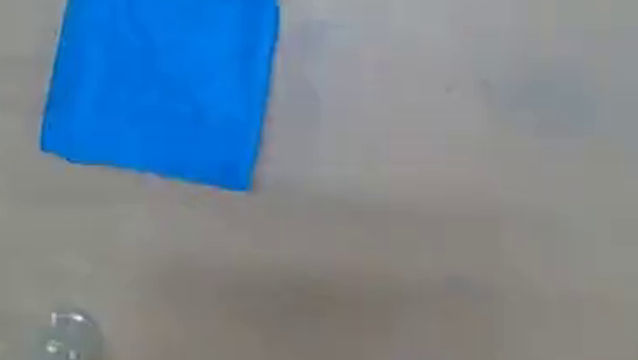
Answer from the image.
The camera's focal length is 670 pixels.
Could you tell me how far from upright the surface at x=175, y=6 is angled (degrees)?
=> 84 degrees.
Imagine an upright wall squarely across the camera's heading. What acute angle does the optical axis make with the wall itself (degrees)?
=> 9 degrees.
